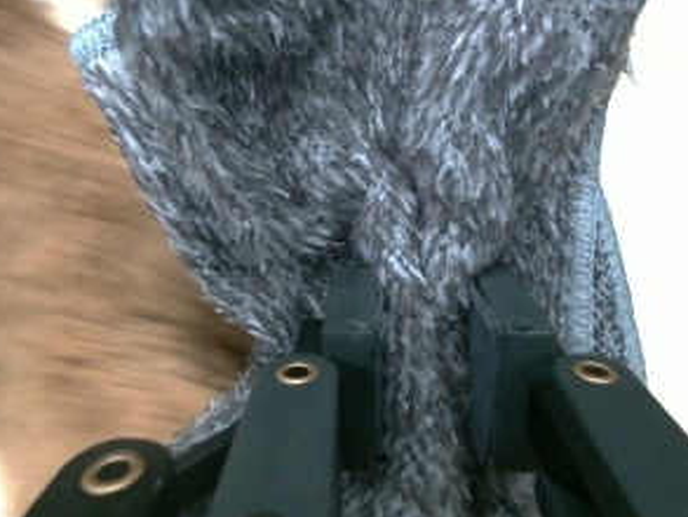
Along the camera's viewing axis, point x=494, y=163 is 91 mm out.
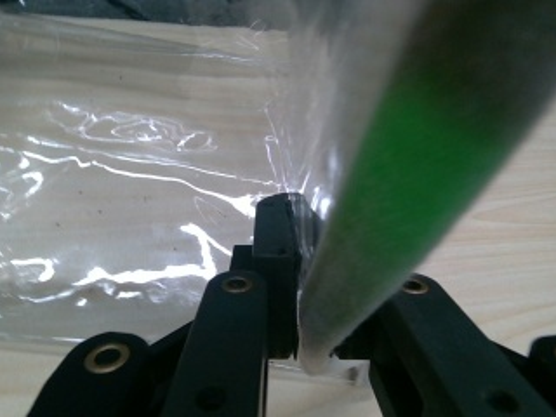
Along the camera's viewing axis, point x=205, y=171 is 208 mm out.
